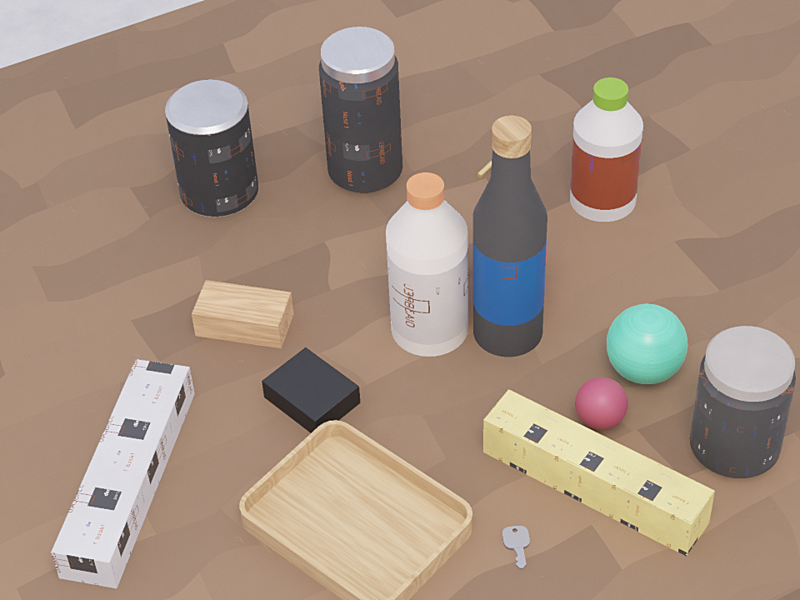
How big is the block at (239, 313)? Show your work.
Actual span: about 8.3 cm
Edges: (194, 307), (290, 320)
Span in pixels = sqrt((290 - 194)^2 + (320 - 307)^2) = 97 px
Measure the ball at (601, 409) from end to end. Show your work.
Actual span: about 4.2 cm
Edges: (601, 377), (601, 429)
Span in pixels = 429 - 377 = 52 px
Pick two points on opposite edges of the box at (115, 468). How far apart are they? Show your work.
Actual span: about 5.5 cm
Edges: (91, 459), (156, 485)
Span in pixels = sqrt((156 - 91)^2 + (485 - 459)^2) = 70 px
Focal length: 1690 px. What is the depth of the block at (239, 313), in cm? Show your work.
Depth = focal length * actual span / span in pixels = 1690 * 8.3 / 97 = 144.6 cm
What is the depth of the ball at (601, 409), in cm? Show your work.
Depth = focal length * actual span / span in pixels = 1690 * 4.2 / 52 = 136.5 cm
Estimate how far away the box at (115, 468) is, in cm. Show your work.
Depth = focal length * actual span / span in pixels = 1690 * 5.5 / 70 = 132.8 cm
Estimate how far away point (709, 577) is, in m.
1.277
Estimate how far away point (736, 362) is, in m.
1.277
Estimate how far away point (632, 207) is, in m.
1.550
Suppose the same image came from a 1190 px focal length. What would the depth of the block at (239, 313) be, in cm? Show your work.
Depth = focal length * actual span / span in pixels = 1190 * 8.3 / 97 = 101.8 cm
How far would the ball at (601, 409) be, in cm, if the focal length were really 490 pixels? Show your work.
Depth = focal length * actual span / span in pixels = 490 * 4.2 / 52 = 39.6 cm
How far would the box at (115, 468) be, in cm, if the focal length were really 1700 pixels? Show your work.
Depth = focal length * actual span / span in pixels = 1700 * 5.5 / 70 = 133.6 cm
